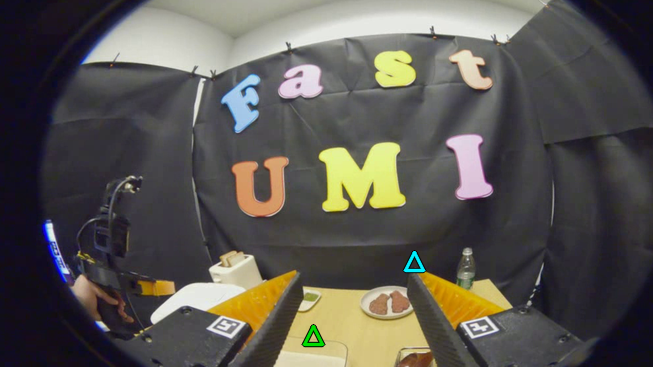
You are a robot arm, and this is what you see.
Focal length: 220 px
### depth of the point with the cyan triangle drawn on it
It's about 76.7cm away.

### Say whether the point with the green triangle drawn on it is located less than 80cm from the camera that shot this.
Yes

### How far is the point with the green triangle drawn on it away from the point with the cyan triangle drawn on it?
Looks like 52.8cm.

